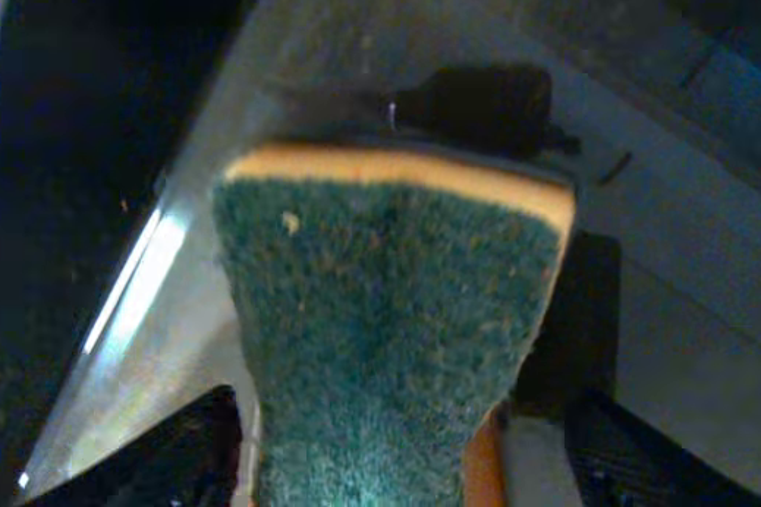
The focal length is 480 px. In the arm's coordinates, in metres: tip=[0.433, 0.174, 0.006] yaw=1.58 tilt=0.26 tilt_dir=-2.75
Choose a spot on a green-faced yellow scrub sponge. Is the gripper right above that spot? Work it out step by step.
Green-faced yellow scrub sponge: pixel (387, 331)
Spot straight below the gripper: (398, 412)
Gap right in the image ≈ -0.001 m
Gap up in the image ≈ 0.025 m
Image right, in the arm's axes = (cos(yaw), sin(yaw)) = (cos(1.58), sin(1.58)) = (-0.009, 1.000)
Image up, in the arm's axes = (-sin(yaw), cos(yaw)) = (-1.000, -0.009)
Move = gap right × image right + gap up × image up = -0.001 × (-0.009, 1.000) + 0.025 × (-1.000, -0.009) = (-0.025, -0.001) m
New position = tip + move = (0.433, 0.174) + (-0.025, -0.001) = (0.408, 0.173) m
Distance to move = √((-0.025)² + (-0.001)²) = 0.025 m
Lined up (within 0.02 m)? 0.025 ≥ 0.02, so no
